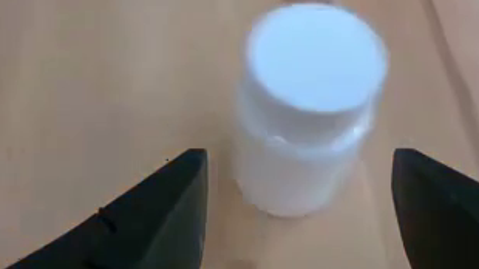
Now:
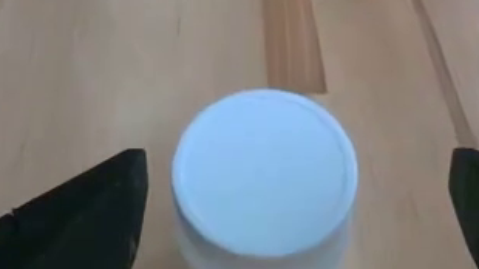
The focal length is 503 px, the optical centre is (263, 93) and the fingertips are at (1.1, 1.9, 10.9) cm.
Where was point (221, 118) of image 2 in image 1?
[286, 23]
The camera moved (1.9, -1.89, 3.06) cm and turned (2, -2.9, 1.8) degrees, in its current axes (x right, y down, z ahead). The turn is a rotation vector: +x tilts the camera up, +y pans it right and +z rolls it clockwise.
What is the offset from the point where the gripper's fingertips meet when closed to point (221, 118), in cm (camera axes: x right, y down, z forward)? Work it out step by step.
Same point in image 1: (286, 23)
Lens distortion: small
Without the rotation = (286, 23) rotated by (-2, 2.9, -1.8) degrees = (310, 40)
Parallax in x = 310 - 221 = 89 px
Pixels from centre = 310 - 263 = 47 px
Depth = (focal length × move right - pixels from centre × move ahead) / parallax = (503 × 1.9 - 47 × 3.06) / 89 = (955.7 - 143.82) / 89 = 811.88 / 89 = 9.1 cm
Right of the camera = (x - centre x) × depth / focal length = (221 - 263) × 9.1 / 503 = -0.8 cm
Down from the camera = (y - centre y) × depth / focal length = (118 - 93) × 9.1 / 503 = 0.5 cm
From the fingertips = (right, down, depth) - fingertips = (-0.8, 0.5, 9.1) - (1.1, 1.9, 10.9) = (-1.9, -1.4, -1.8) cm
Between the fingers? no
